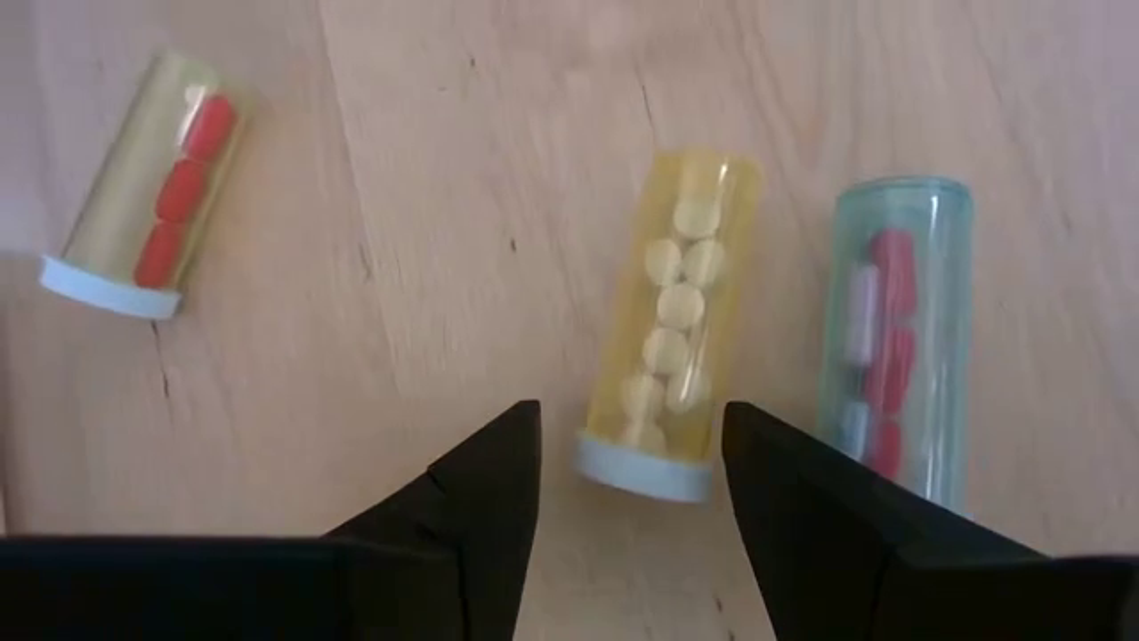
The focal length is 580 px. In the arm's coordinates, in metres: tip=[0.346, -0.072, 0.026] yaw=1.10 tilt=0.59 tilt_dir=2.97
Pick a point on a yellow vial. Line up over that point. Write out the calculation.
Yellow vial: at (662, 421)
Spot straight below the gripper: (631, 428)
Offset right in the picture: about 0.007 m
Offset up in the picture: about 0.001 m
Picture right, in the arm's axes = (cos(yaw), sin(yaw)) = (cos(1.10), sin(1.10)) = (0.454, 0.891)
Picture up, in the arm's axes = (-sin(yaw), cos(yaw)) = (-0.891, 0.454)
Move = offset right * picture right + offset up * picture up = 0.007 * (0.454, 0.891) + 0.001 * (-0.891, 0.454) = (0.002, 0.007) m
New position = tip + move = (0.346, -0.072) + (0.002, 0.007) = (0.348, -0.065) m
Distance to move = sqrt(0.002^2 + 0.007^2) = 0.007 m
Lined up already (within 0.02 m)? 0.007 < 0.02, so yes
